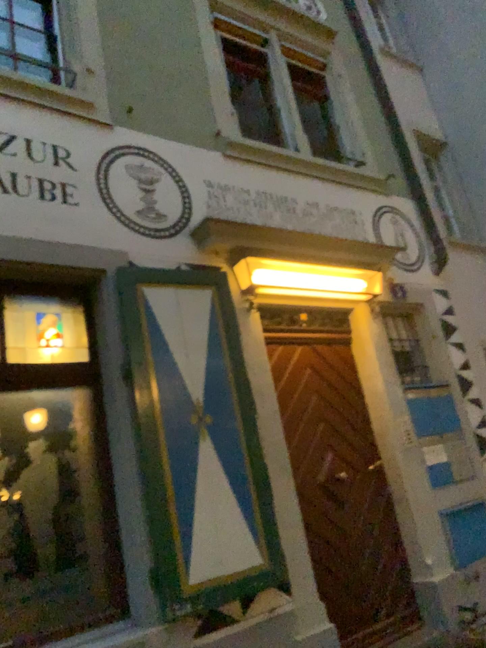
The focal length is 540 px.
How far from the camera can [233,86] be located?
4.75 metres

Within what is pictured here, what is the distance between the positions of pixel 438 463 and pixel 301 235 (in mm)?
2123

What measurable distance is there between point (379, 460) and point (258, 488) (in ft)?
4.65

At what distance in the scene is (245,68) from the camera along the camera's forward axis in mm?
4977

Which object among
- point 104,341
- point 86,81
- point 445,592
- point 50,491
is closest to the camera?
point 50,491

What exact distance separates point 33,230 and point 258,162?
6.60 feet

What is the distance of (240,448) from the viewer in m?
3.20

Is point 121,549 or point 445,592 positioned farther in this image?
point 445,592

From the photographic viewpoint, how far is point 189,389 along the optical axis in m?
3.16

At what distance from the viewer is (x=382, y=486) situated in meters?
4.14

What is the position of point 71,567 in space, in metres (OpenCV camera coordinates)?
(-0.87, 1.27, 2.76)

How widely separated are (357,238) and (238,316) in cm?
158

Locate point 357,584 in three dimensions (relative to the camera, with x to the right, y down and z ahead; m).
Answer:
(0.78, 1.81, 3.68)

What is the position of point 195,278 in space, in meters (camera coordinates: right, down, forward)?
(-0.30, -0.25, 3.45)

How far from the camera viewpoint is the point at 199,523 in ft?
9.55

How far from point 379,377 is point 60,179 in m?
2.77

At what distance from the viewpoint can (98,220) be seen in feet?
10.9

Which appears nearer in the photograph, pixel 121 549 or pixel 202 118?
pixel 121 549

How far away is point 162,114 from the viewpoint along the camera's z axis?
3.94m

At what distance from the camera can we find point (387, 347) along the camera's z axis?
4457mm

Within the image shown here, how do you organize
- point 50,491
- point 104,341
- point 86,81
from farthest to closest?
point 86,81
point 104,341
point 50,491

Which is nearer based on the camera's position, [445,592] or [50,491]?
[50,491]

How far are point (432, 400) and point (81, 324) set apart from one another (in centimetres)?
292
